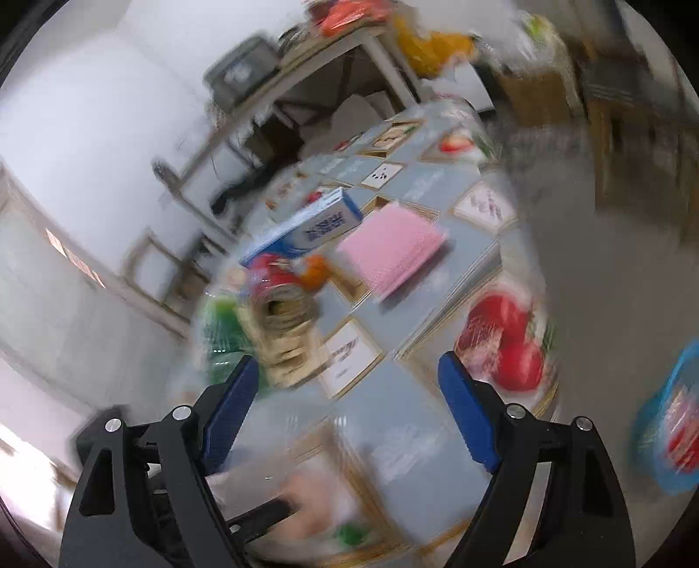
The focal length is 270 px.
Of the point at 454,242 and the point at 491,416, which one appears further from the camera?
the point at 454,242

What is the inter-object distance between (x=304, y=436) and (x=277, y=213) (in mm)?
479

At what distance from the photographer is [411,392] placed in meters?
0.180

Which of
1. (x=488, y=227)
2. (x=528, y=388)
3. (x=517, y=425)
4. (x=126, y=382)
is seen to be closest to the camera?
(x=517, y=425)

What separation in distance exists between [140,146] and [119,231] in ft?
2.249

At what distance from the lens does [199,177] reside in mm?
1361

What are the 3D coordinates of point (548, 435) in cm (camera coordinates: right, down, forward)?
(6.5, 4.7, 5.8)

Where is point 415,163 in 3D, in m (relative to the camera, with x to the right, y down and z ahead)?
(0.102, -0.184, 0.353)

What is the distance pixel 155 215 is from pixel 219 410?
6.101 feet

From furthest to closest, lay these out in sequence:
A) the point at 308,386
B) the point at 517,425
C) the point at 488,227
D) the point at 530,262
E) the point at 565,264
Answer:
the point at 565,264, the point at 308,386, the point at 488,227, the point at 530,262, the point at 517,425

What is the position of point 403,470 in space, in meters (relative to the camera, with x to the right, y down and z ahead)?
(0.039, 0.121, 0.147)

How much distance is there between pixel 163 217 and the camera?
1.436 meters

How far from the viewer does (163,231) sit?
56.46 inches

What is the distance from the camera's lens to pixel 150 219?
1362 millimetres

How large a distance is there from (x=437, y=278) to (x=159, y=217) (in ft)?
5.985

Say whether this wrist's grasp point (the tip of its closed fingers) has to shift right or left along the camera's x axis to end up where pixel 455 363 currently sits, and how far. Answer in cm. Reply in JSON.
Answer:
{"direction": "right", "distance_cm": 4.3}

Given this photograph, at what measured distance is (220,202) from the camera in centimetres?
123.3

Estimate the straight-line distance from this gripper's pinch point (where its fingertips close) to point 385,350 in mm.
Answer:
95

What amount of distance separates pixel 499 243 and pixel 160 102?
2.551 metres

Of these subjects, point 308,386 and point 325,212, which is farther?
point 325,212

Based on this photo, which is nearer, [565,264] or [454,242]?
[454,242]

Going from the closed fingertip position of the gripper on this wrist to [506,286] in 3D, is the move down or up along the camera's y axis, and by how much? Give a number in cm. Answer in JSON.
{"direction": "up", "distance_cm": 3.8}

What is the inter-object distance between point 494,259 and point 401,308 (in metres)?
0.092

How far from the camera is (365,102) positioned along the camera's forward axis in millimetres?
1079

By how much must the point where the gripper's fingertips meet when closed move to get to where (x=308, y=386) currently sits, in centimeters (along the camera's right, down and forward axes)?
(-3.7, 5.6, 11.5)

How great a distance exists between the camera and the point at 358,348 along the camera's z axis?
0.236 meters

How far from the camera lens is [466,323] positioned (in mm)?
181
